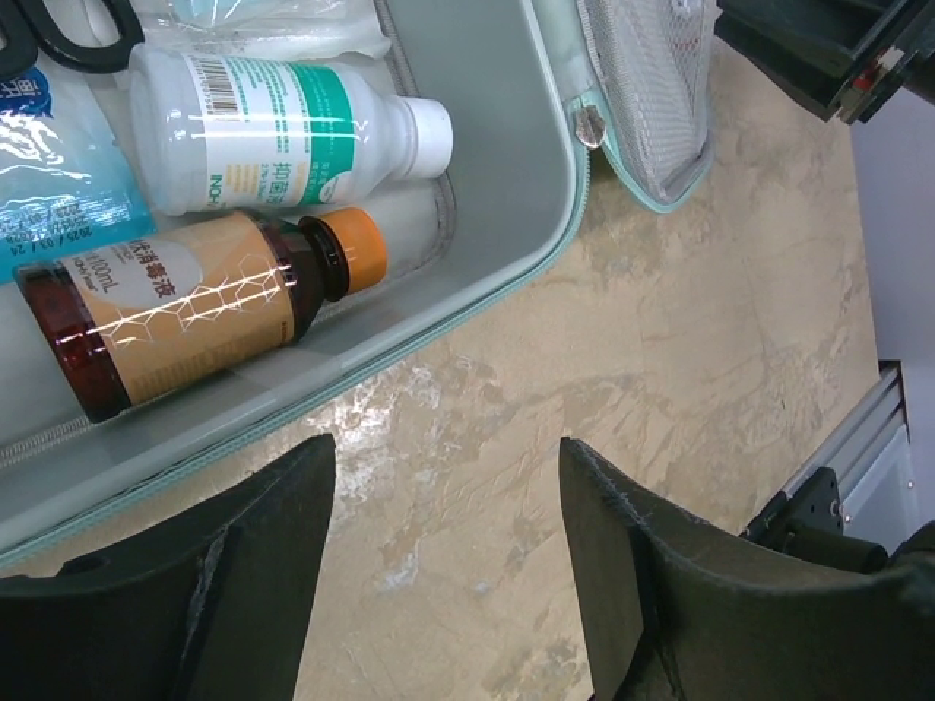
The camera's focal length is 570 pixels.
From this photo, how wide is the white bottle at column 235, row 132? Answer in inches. Somewhere near 1.6 inches.
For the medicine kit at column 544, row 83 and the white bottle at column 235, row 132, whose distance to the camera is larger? The medicine kit is the more distant one.
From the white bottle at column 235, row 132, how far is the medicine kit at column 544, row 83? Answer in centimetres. My estimate is 9.7 centimetres.
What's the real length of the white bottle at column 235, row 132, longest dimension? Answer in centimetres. Around 10.1 centimetres long.
